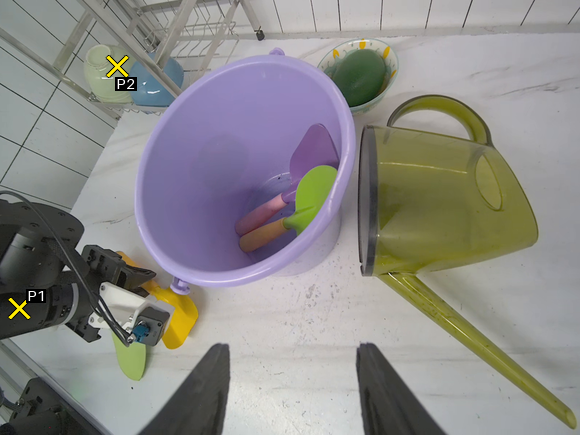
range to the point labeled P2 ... 479 mm
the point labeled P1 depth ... 230 mm
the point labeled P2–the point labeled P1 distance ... 441 mm
